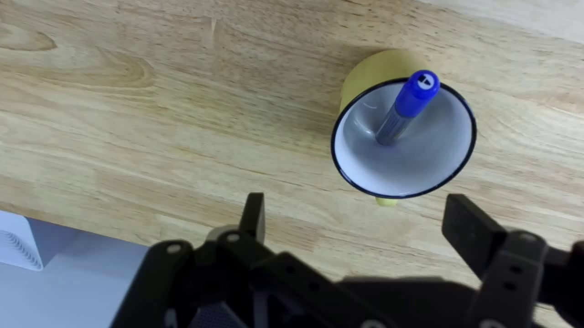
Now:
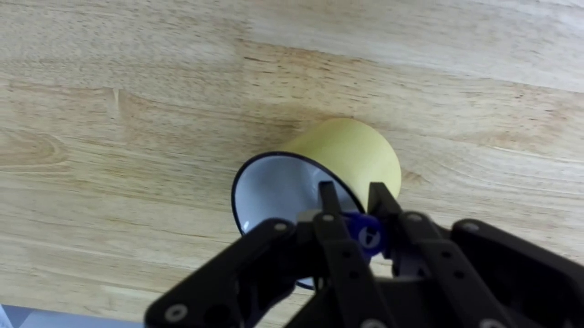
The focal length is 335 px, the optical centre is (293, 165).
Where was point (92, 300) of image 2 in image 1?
[144, 228]
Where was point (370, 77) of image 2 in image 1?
[451, 28]
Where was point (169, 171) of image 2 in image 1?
[245, 105]
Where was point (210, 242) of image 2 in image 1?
[267, 179]
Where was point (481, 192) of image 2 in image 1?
[531, 151]
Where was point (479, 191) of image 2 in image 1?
[529, 150]
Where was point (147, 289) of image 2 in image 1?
[199, 222]
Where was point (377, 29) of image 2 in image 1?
out of view
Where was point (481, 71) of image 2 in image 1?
[555, 31]
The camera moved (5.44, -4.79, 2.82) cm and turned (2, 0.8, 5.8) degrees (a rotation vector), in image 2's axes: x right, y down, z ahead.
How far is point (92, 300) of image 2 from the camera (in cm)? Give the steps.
Match in image 1: (144, 228)
Lens distortion: small
Without the rotation = (144, 228) rotated by (-2, -0.8, -5.8) degrees = (145, 256)
Shift in x = 145 - 92 = 53 px
Pixels from centre = 145 - 293 = -148 px
Depth = (focal length * move right - pixels from centre * move ahead) / shift = (335 * 5.44 - (-148) * 2.82) / 53 = (1822.4 - (-417.36)) / 53 = 2239.76 / 53 = 42.3 cm
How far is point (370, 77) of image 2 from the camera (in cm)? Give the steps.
Match in image 1: (451, 28)
Lens distortion: small
Without the rotation = (451, 28) rotated by (-2, -0.8, -5.8) degrees = (429, 28)
Shift in x = 429 - 370 = 59 px
Pixels from centre = 429 - 293 = 136 px
Depth = (focal length * move right - pixels from centre * move ahead) / shift = (335 * 5.44 - 136 * 2.82) / 59 = (1822.4 - 383.52) / 59 = 1438.88 / 59 = 24.4 cm
